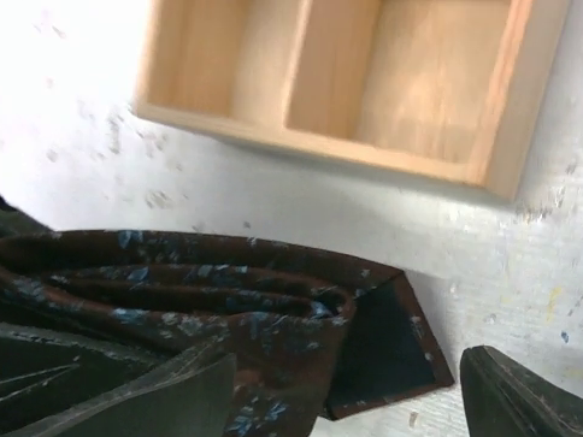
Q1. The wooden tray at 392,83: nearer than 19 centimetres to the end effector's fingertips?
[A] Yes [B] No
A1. [A] Yes

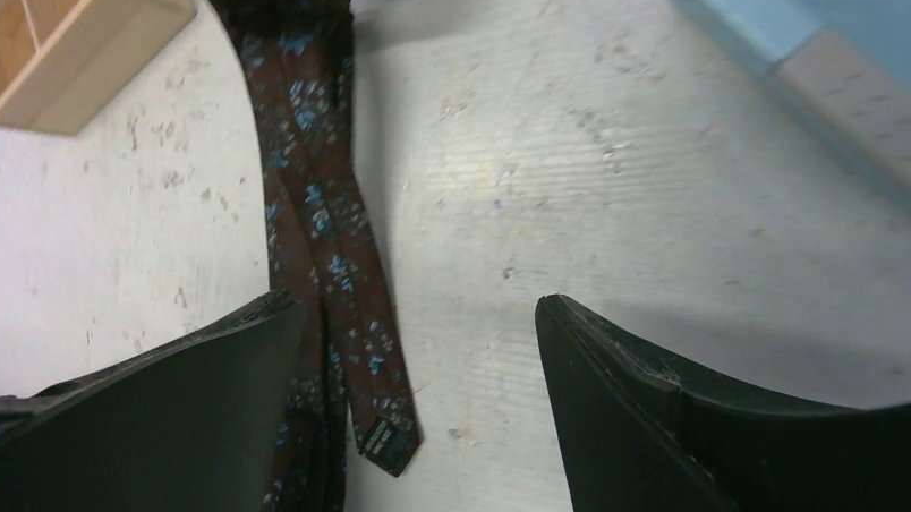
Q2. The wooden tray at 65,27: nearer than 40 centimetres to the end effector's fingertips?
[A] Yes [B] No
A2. [A] Yes

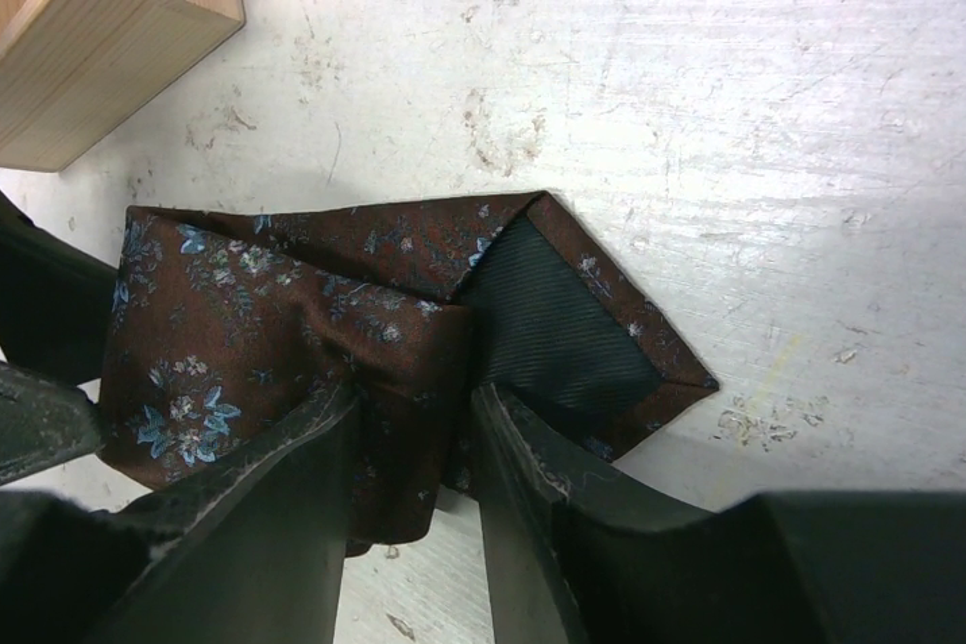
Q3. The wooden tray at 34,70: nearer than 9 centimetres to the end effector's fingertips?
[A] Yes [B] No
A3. [B] No

